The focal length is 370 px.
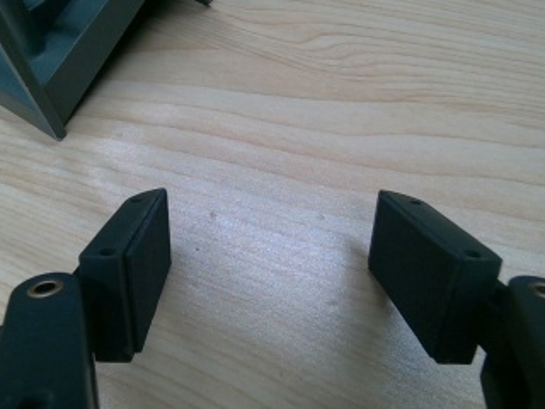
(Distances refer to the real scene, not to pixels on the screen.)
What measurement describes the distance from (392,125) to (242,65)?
0.201ft

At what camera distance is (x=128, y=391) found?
87 millimetres

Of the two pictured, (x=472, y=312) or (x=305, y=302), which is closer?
(x=472, y=312)

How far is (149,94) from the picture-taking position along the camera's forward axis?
0.441 ft

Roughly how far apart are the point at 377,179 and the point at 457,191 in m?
0.03

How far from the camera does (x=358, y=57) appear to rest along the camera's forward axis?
15.2 cm

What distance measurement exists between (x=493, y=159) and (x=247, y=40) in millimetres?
102

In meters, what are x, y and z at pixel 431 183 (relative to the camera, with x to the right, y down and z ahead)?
(0.051, -0.007, 0.124)

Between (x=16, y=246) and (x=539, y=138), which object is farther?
(x=539, y=138)

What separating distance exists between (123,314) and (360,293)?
0.06 meters

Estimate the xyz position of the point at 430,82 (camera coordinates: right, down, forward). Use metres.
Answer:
(0.060, -0.047, 0.147)

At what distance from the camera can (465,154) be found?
131mm

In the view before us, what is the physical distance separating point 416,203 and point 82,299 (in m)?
0.07

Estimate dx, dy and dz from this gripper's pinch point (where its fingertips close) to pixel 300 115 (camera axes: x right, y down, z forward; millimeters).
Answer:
(11, -39, 22)

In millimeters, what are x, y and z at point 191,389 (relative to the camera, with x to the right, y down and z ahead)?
(-20, 45, 89)

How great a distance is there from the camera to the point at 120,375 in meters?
0.09

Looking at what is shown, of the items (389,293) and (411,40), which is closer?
(389,293)

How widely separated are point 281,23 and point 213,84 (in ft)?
0.15

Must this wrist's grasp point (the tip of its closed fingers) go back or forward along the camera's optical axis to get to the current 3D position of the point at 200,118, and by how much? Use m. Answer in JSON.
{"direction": "forward", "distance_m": 0.018}

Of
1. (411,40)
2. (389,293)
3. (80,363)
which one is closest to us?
(80,363)

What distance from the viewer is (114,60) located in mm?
142

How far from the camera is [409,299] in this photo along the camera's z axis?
0.08m

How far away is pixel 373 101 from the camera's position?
0.461 feet

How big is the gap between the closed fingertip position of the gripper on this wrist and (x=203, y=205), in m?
0.02

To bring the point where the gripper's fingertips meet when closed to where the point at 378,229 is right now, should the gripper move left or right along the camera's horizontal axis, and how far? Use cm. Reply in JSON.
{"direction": "right", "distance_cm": 2.6}

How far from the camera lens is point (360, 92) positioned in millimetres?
142

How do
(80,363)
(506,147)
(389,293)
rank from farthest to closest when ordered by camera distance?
(506,147), (389,293), (80,363)
